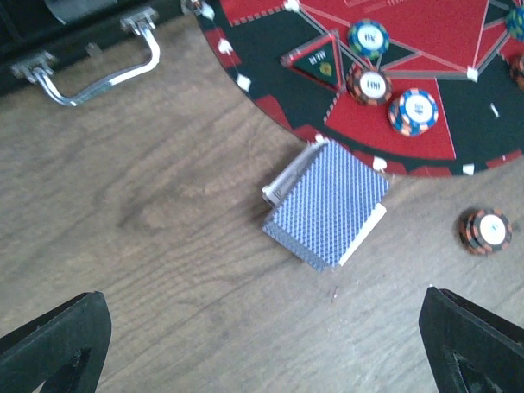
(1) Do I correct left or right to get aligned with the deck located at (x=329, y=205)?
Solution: Easy: right.
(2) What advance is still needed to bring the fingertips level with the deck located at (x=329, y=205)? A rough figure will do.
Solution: About 17 cm, forward only.
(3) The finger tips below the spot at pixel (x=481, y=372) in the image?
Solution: No.
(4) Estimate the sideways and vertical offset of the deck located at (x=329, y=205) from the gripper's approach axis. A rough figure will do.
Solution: The gripper should go 5 cm right and 5 cm down.
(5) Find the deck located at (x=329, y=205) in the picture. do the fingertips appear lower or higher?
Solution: The fingertips are lower in the picture.
